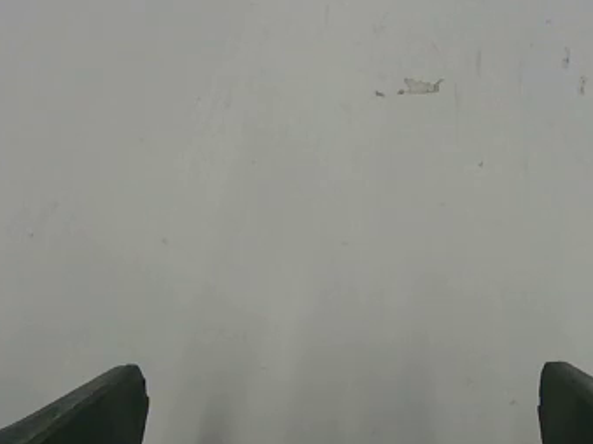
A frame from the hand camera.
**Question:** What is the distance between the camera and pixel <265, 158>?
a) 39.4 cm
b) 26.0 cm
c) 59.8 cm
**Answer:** b

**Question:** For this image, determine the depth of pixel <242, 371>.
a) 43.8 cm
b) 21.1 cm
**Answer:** b

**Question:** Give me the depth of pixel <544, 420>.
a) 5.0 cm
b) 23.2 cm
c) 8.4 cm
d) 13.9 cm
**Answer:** d

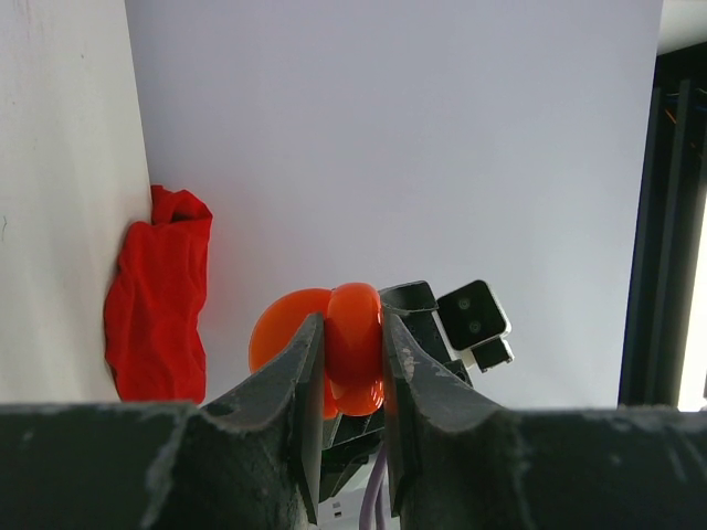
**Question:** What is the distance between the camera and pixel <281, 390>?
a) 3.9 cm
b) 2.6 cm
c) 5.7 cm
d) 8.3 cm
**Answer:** d

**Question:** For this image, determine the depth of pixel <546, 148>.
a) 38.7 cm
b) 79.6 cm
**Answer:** b

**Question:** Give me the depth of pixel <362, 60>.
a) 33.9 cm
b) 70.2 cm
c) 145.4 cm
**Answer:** b

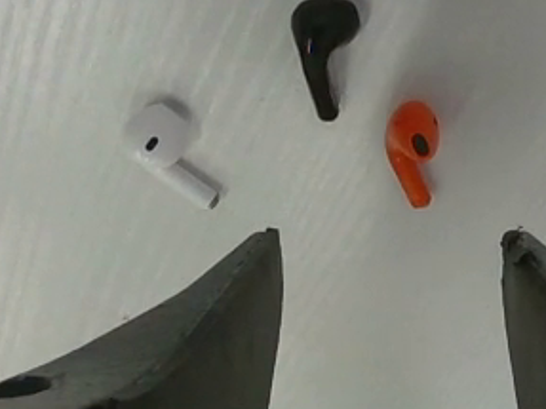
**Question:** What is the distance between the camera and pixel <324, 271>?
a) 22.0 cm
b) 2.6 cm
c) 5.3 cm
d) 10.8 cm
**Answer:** a

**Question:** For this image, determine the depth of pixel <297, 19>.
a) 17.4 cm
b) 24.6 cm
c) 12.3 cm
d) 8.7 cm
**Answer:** a

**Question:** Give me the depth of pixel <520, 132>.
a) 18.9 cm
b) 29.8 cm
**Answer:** a

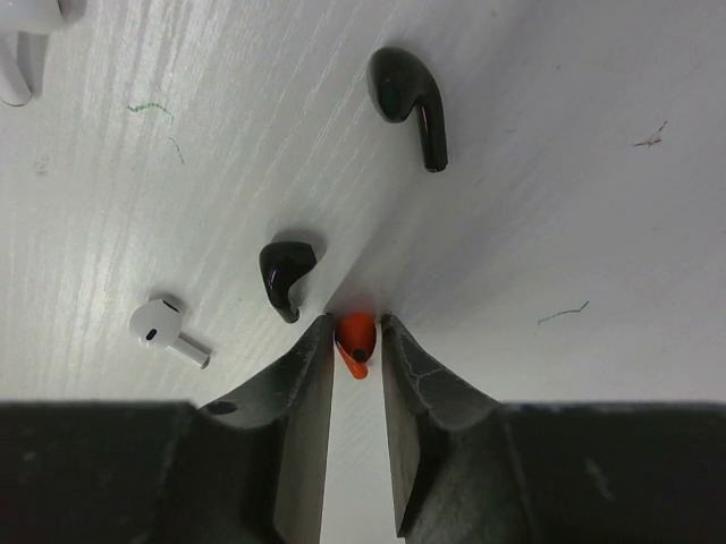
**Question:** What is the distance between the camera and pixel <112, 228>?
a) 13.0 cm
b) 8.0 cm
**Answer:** a

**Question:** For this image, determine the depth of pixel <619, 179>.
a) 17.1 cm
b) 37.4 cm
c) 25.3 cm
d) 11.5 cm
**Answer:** d

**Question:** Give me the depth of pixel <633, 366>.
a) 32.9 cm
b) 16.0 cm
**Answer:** b

